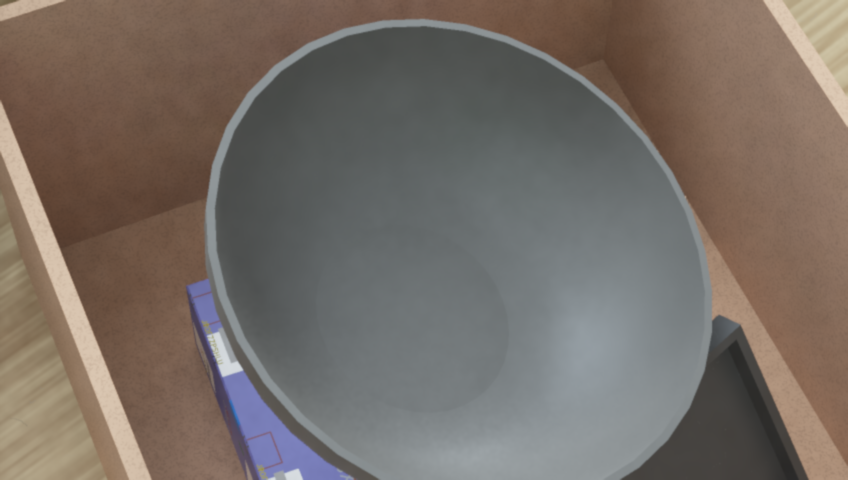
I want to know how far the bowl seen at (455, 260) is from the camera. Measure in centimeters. approx. 75.5 cm
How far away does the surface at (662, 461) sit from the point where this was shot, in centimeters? approx. 74.3 cm
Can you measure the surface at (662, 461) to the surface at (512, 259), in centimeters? approx. 9.6 cm
